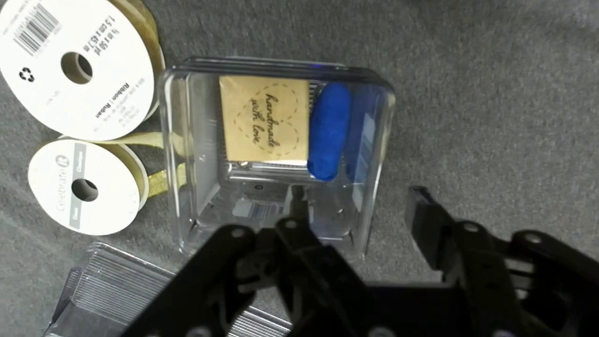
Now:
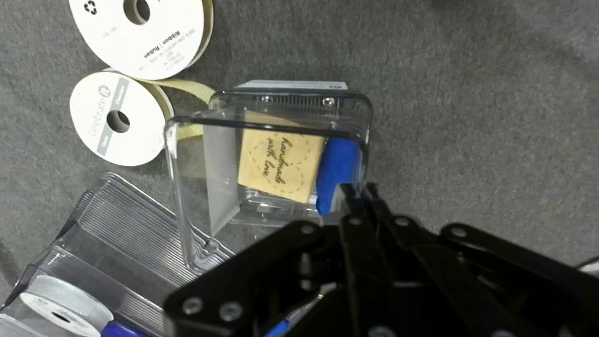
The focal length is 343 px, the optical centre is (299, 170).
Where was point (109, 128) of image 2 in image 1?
[77, 198]
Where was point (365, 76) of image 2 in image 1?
hidden
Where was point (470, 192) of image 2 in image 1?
[489, 194]
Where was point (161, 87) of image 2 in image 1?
[125, 144]
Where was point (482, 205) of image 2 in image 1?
[505, 205]
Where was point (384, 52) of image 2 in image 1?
[363, 61]
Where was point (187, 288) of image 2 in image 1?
on the gripper
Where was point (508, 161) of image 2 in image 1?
[526, 153]
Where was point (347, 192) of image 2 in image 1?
on the gripper
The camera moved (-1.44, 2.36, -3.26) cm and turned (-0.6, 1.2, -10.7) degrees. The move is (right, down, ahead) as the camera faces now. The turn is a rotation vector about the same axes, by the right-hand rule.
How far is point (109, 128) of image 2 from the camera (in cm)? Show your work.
In image 1: (77, 198)
Lens distortion: small
With the camera's turn undone = (77, 198) rotated by (0.6, -1.2, 10.7) degrees = (66, 152)
Shift in x = 66 - 109 = -43 px
Pixels from centre = 66 - 299 = -233 px
Depth = (focal length * move right - pixels from centre * move ahead) / shift = (343 * (-1.44) - (-233) * (-3.26)) / (-43) = (-493.92 - 759.58) / (-43) = -1253.5 / (-43) = 29.2 cm
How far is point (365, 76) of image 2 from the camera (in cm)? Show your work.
In image 1: hidden, so can't triangulate
Depth by eye: about 27.2 cm
